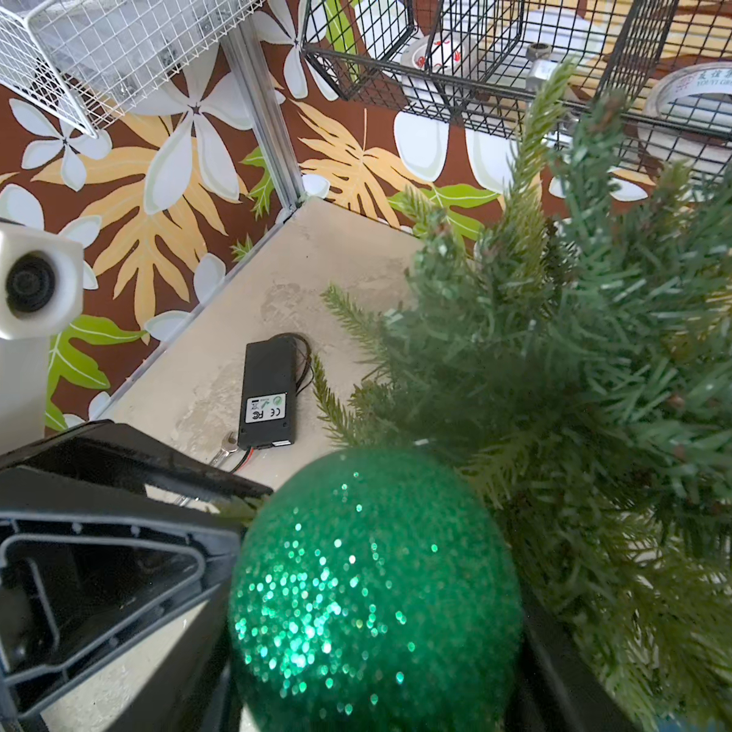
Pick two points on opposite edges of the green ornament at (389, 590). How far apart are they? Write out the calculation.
Physical size ≈ 4.9 cm
Edge pixels: (232, 590), (518, 590)
Size in the image = 518 − 232 = 286 px
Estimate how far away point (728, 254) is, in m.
0.128
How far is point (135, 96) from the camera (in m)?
0.352
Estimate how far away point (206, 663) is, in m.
0.065
